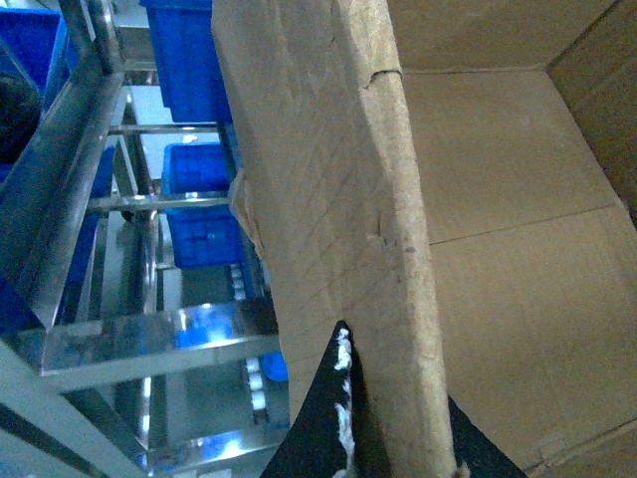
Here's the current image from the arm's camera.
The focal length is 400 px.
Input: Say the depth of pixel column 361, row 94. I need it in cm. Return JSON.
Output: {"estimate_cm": 7.1}
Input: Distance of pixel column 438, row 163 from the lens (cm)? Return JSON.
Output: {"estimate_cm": 30.7}
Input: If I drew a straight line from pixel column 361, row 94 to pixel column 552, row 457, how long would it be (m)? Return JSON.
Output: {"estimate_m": 0.269}
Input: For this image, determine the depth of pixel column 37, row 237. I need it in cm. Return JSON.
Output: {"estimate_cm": 39.8}
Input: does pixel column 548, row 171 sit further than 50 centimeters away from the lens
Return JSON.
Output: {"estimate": false}
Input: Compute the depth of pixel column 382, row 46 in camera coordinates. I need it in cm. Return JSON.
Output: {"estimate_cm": 7.2}
